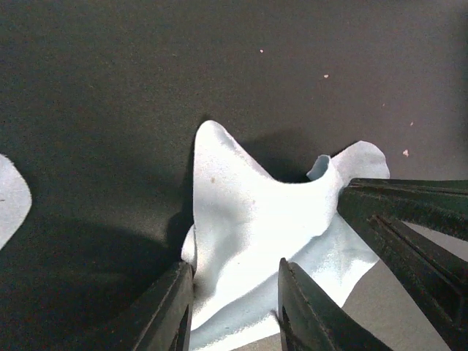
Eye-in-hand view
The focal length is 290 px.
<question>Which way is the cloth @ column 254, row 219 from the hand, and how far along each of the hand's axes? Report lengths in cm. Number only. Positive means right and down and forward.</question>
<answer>+0.6, -1.1, +1.7</answer>
